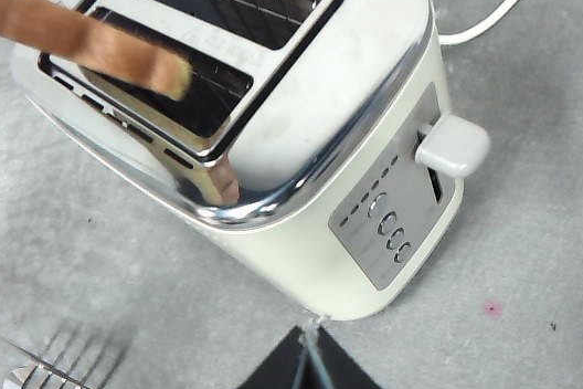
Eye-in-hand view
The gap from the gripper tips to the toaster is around 4 inches.
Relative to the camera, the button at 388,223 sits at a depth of 10 inches.
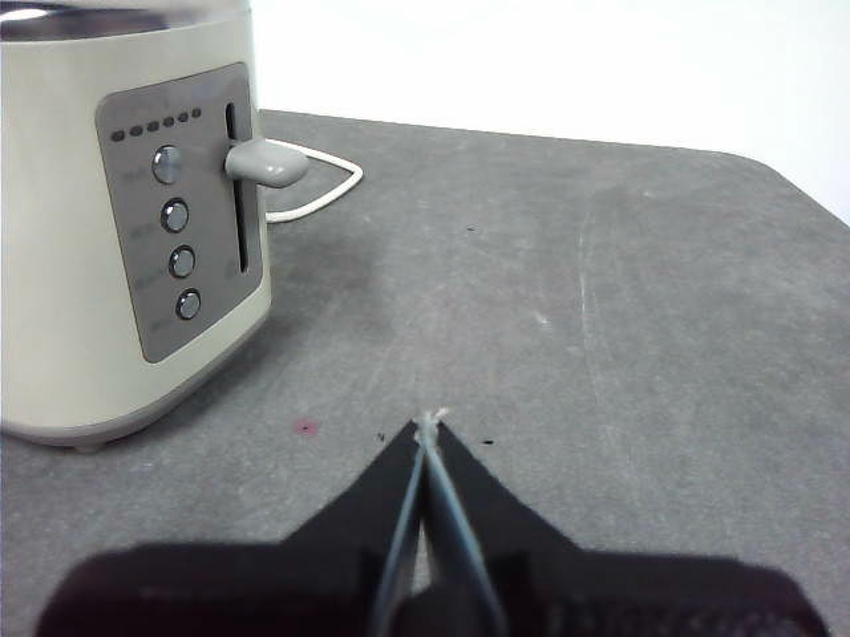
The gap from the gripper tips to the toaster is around 6 inches.
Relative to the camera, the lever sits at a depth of 10 inches.
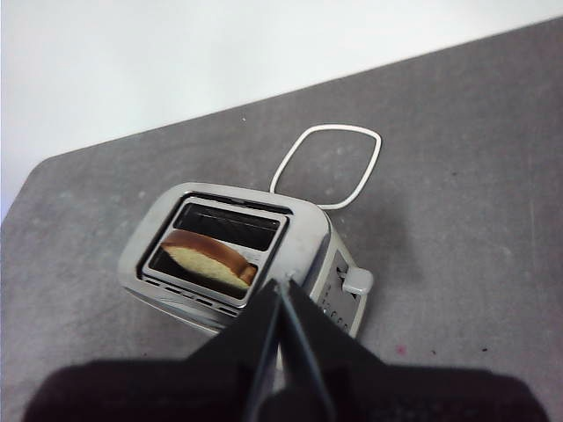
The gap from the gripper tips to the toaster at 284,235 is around 10 inches.
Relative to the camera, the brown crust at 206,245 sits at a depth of 15 inches.
